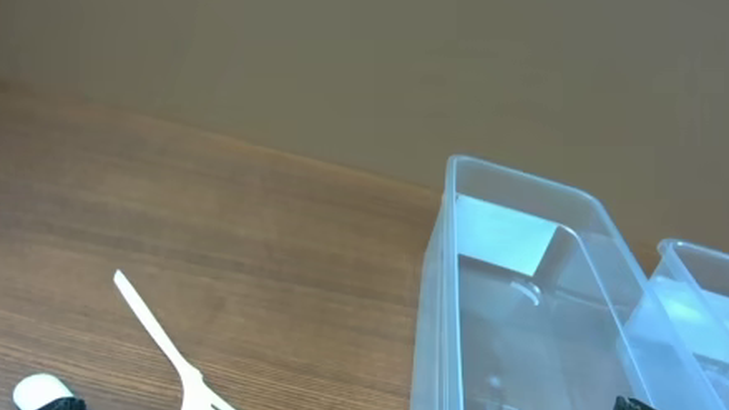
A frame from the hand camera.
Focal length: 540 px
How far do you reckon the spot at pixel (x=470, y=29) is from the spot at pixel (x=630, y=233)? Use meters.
0.313
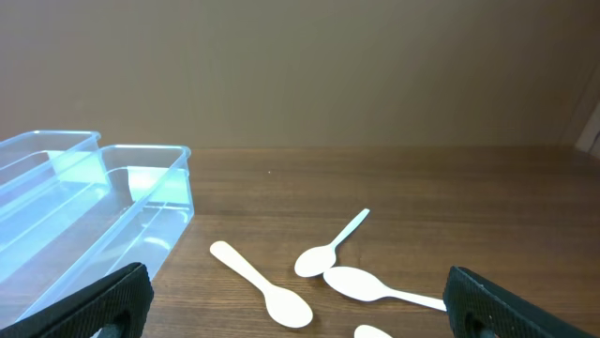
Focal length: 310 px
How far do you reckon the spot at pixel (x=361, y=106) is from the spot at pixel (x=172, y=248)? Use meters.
0.417
